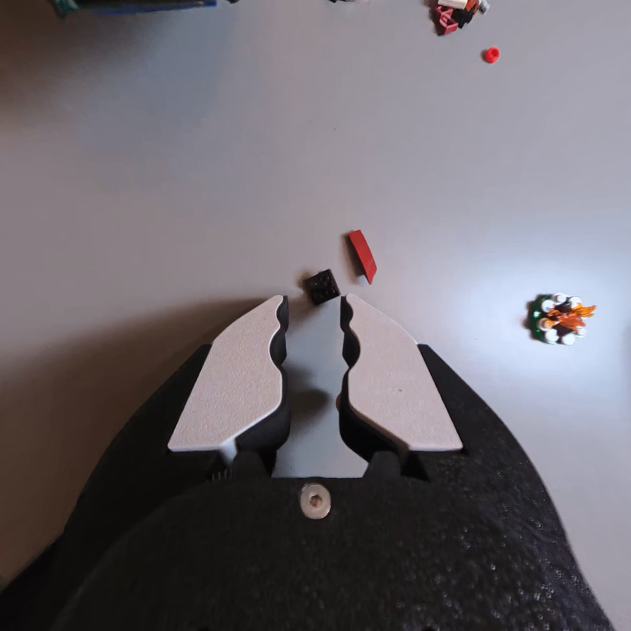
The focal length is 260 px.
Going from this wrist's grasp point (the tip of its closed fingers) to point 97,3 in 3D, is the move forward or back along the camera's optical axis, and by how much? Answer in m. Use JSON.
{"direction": "back", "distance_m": 0.080}

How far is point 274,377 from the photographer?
0.08 m

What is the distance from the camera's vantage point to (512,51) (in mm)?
166

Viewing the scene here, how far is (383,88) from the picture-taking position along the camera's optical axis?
15.9cm

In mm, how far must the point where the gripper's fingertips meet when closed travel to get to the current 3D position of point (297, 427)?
74

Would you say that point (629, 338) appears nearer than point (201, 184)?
No

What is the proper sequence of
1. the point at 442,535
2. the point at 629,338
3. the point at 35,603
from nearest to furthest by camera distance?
the point at 442,535, the point at 35,603, the point at 629,338

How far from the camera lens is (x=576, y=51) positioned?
17.0cm

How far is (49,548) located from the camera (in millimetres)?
137

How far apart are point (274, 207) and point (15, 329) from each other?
15.2 centimetres

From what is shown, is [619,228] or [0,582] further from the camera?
[619,228]

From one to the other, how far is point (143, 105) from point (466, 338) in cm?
22.9

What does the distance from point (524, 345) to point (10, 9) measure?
1.127 feet

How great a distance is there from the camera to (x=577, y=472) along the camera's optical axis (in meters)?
0.17

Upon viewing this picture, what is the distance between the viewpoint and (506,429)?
0.07 m

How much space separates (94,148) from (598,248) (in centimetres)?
30.7

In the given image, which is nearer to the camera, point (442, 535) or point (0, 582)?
point (442, 535)

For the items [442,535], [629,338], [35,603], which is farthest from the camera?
[629,338]

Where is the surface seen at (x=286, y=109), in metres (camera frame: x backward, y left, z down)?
(-0.154, 0.017, -0.119)

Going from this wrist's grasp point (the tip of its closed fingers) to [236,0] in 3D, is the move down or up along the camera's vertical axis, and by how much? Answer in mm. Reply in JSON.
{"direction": "up", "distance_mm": 127}

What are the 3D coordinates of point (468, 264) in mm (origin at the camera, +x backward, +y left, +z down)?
(-163, -94, -31)

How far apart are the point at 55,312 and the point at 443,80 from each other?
261mm

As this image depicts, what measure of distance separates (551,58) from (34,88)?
0.998 ft

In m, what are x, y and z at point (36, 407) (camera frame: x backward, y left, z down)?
(-0.140, 0.148, 0.049)

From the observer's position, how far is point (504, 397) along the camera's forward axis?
164 millimetres

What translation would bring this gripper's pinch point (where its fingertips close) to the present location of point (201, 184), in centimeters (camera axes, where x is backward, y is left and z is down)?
(-0.5, 6.4, -6.5)

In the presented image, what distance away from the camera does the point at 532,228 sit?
0.17m
